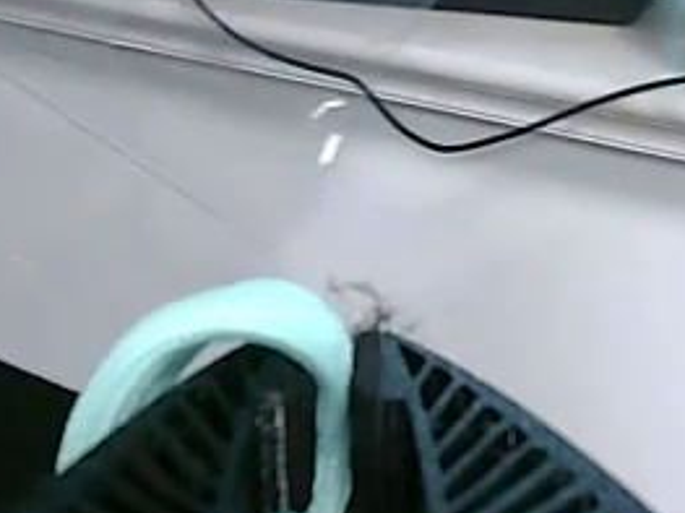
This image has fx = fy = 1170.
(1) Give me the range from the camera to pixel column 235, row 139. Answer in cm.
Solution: About 54.2 cm
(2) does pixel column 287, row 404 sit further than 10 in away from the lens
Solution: No
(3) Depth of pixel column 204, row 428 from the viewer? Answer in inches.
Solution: About 4.7 in
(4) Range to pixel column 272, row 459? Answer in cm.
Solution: About 12.5 cm
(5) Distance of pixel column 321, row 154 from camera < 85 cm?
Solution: Yes
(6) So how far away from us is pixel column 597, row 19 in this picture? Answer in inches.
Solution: About 17.6 in
